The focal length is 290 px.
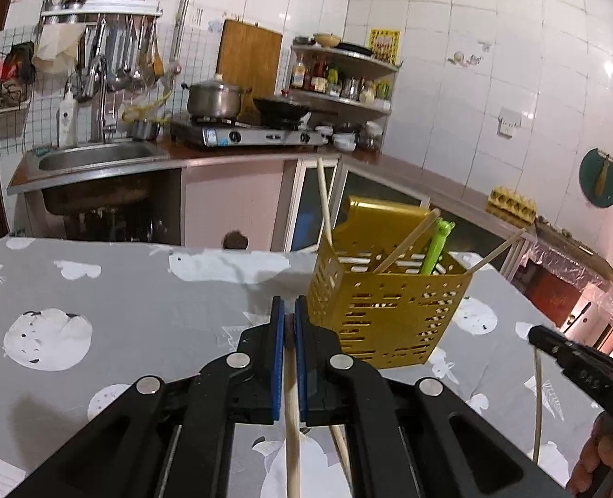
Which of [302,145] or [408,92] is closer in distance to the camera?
[302,145]

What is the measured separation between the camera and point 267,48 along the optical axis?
143.1 cm

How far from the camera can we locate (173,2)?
35.70 inches

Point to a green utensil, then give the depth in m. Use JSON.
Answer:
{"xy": [436, 248], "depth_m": 0.312}

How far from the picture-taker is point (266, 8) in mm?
1284

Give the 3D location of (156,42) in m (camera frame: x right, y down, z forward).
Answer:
(-0.697, -0.973, 0.958)

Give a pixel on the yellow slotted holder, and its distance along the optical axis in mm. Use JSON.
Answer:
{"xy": [387, 316], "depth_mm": 258}

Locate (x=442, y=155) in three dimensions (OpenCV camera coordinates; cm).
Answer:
(89.4, -59.1, 165.4)

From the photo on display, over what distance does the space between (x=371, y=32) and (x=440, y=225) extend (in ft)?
6.91

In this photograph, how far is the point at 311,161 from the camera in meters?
1.38

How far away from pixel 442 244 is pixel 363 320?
0.14 m

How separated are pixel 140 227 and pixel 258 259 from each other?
1062mm

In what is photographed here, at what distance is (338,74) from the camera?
1.73 m

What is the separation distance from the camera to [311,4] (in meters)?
1.47

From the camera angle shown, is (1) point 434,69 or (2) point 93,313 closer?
(2) point 93,313

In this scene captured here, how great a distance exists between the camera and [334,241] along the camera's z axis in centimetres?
29.4

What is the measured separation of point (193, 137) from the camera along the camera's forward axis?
3.332 feet

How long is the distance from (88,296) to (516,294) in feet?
2.53

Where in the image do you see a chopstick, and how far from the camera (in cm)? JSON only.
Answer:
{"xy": [292, 427], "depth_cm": 9.9}

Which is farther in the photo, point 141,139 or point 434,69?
point 434,69
